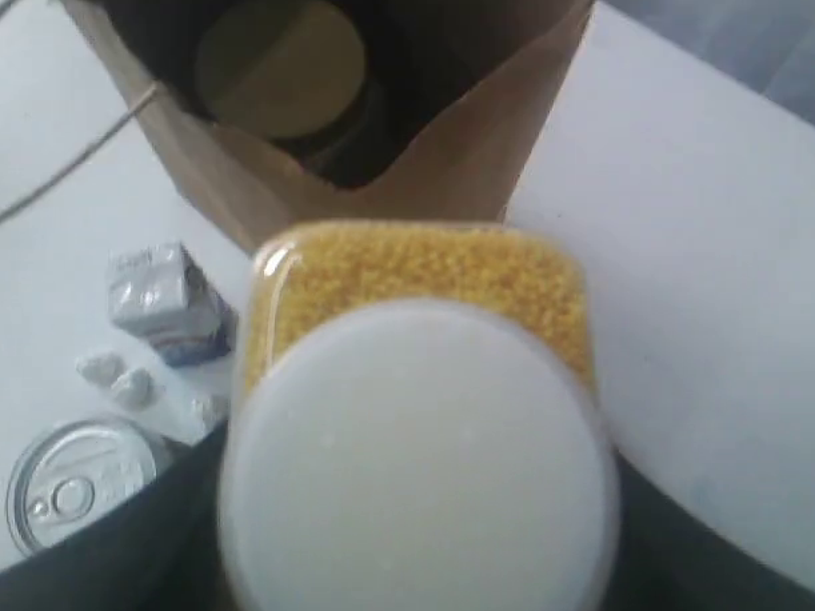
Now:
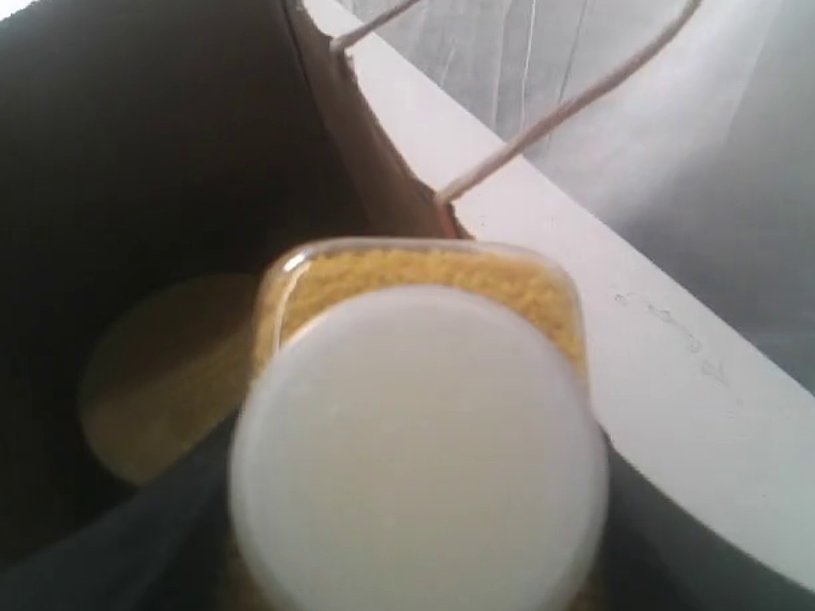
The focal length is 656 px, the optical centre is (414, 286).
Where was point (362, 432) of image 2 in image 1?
moved
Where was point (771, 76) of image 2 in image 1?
out of view
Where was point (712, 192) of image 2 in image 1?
out of view
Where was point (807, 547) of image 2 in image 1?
[678, 148]
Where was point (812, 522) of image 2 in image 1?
[680, 132]
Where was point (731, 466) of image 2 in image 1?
[623, 110]
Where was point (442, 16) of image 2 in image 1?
out of view
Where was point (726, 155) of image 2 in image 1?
out of view
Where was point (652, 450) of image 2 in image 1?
[569, 112]
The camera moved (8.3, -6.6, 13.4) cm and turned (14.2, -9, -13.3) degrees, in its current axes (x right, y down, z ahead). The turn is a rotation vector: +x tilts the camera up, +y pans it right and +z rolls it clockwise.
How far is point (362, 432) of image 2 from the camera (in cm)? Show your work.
Same point in image 1: it moved, so can't triangulate
Depth by eye ≈ 7.6 cm
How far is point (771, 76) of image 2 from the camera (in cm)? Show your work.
Same point in image 1: out of view, so can't triangulate
Depth by eye ≈ 41.9 cm
